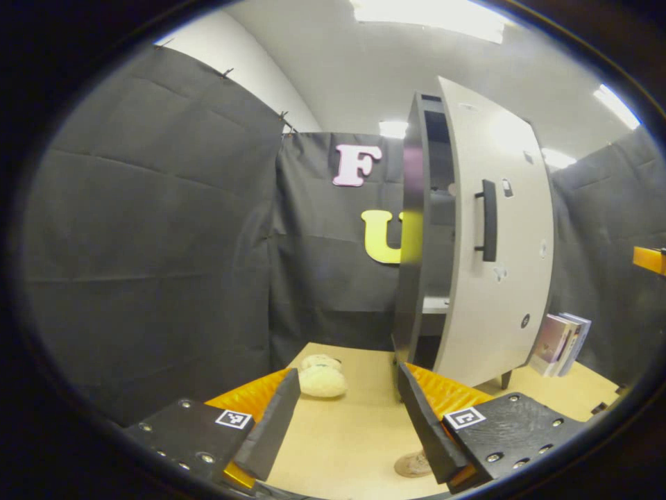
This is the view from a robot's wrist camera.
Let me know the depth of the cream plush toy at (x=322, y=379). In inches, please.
21.9 inches.
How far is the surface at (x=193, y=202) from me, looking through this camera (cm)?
80.8 centimeters.
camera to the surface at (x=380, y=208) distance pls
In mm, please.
1409 millimeters.
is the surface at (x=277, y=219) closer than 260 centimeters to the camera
Yes.
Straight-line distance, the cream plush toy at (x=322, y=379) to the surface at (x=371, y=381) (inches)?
8.8 inches.
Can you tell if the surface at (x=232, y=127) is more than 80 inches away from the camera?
No.
